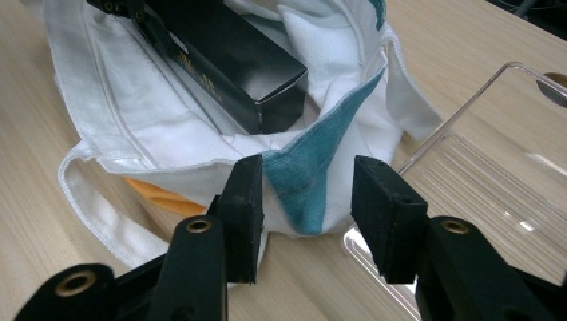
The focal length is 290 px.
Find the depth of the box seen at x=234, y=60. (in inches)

approx. 8.1in

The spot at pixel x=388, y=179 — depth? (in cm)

approx. 8.3cm

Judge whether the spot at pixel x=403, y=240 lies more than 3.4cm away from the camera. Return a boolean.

true

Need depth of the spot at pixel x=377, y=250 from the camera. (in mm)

approx. 82mm

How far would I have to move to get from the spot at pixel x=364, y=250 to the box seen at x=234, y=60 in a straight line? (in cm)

approx. 16.0cm

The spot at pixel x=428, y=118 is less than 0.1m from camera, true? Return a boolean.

false

